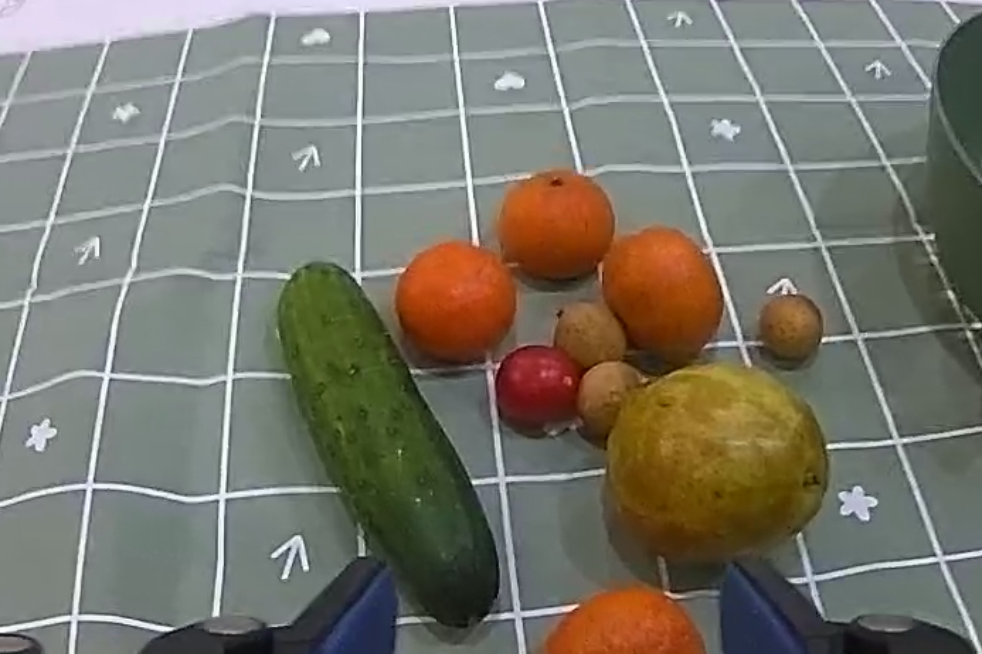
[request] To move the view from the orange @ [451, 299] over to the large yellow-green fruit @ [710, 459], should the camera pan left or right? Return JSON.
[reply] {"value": "right"}
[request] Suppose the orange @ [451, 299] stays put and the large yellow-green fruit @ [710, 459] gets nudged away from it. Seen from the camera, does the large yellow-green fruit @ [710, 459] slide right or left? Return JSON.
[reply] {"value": "right"}
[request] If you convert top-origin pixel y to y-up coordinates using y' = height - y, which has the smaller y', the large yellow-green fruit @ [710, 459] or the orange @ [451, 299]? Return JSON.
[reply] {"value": "the large yellow-green fruit"}
